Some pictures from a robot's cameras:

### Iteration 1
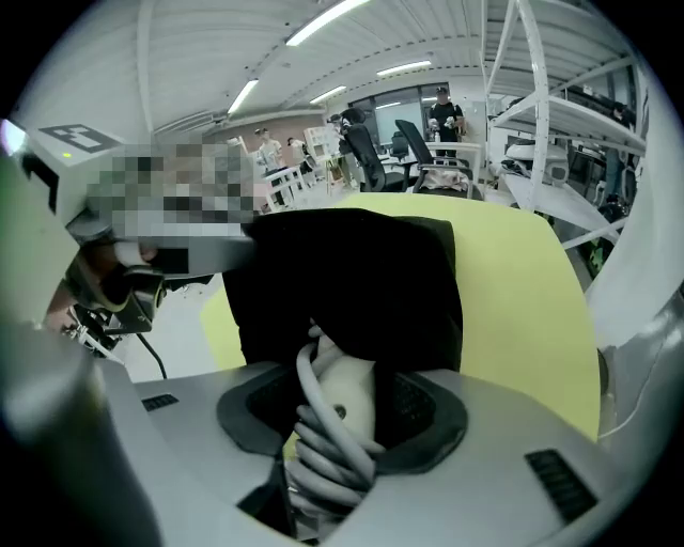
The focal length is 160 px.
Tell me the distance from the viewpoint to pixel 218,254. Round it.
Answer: About 3 inches.
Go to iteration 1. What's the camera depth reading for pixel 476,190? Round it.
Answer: About 37 inches.
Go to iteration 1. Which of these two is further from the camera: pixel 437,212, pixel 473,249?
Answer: Pixel 437,212.

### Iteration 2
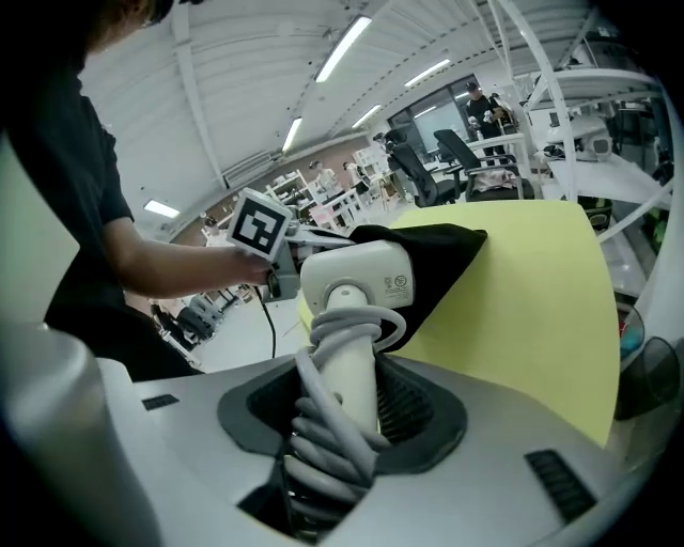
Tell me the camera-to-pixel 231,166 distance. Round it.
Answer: About 121 inches.
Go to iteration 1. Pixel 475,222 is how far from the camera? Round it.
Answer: About 11 inches.
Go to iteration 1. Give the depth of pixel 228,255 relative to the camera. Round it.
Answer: About 3 inches.
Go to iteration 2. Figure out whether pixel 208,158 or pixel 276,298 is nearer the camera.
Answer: Pixel 276,298.
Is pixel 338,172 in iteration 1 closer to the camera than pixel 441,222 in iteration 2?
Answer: Nope.
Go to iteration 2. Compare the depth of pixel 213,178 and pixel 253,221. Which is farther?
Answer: Pixel 213,178.
